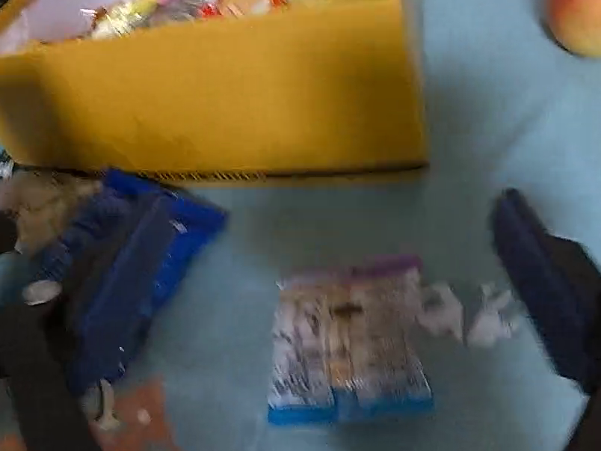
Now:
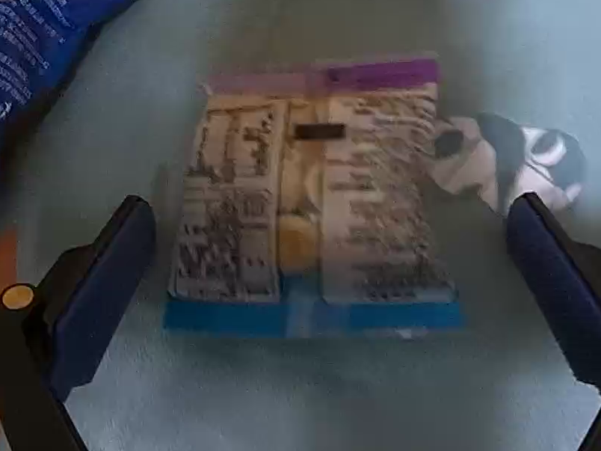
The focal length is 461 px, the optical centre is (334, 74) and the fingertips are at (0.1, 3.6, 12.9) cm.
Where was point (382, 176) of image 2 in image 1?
[385, 330]
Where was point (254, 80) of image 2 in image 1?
[307, 277]
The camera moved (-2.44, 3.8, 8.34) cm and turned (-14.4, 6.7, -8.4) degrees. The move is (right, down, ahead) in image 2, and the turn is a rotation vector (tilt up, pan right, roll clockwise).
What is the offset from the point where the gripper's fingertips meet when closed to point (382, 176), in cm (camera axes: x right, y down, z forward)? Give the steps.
Same point in image 1: (385, 330)
Lens distortion: significant, but it mostly cancels in the depth
Without the rotation = (385, 330) rotated by (14.4, -6.7, 8.4) degrees = (302, 195)
Shift in x = 302 - 382 = -80 px
Pixels from centre = 302 - 334 = -32 px
Depth = (focal length * move right - pixels from centre * move ahead) / shift = (461 * (-2.44) - (-32) * 8.34) / (-80) = (-1124.84 - (-266.88)) / (-80) = -857.96 / (-80) = 10.7 cm
Right of the camera = (x - centre x) * depth / focal length = (382 - 334) * 10.7 / 461 = 1.1 cm
Down from the camera = (y - centre y) * depth / focal length = (176 - 74) * 10.7 / 461 = 2.4 cm
From the fingertips = (right, down, depth) - fingertips = (1.1, 2.4, 10.7) - (0.1, 3.6, 12.9) = (1.0, -1.2, -2.2) cm
Would the fingertips close on that exact spot? maybe
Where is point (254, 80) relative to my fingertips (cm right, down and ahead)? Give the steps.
Same point in image 1: (307, 277)
Lens distortion: too large to triangulate
Depth by eye: about 13.7 cm
Right of the camera = (x - centre x) * depth / focal length = (254 - 334) * 13.7 / 461 = -2.4 cm
Down from the camera = (y - centre y) * depth / focal length = (80 - 74) * 13.7 / 461 = 0.2 cm
From the fingertips = (right, down, depth) - fingertips = (-2.4, 0.2, 13.7) - (0.1, 3.6, 12.9) = (-2.5, -3.4, 0.8) cm
Would the fingertips close on that exact spot? no
